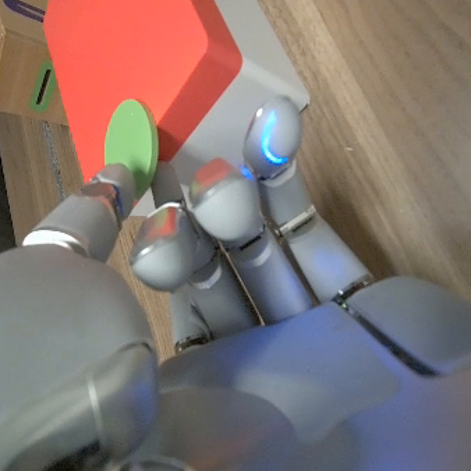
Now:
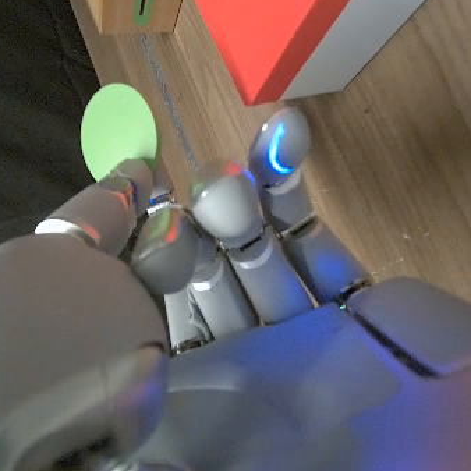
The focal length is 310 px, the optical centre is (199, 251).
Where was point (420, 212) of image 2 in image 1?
hidden
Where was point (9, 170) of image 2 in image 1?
out of view
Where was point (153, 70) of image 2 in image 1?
[51, 155]
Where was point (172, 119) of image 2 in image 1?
[60, 201]
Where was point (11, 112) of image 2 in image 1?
out of view
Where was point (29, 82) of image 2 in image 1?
out of view
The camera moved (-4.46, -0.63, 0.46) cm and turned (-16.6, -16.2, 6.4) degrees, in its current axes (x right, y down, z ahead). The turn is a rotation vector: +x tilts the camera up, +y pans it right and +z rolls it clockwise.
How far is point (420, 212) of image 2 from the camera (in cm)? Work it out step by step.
Match in image 1: hidden, so can't triangulate
Estimated depth ≈ 18.9 cm
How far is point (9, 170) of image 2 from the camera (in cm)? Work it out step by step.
Match in image 1: out of view, so can't triangulate
Estimated depth ≈ 61.6 cm
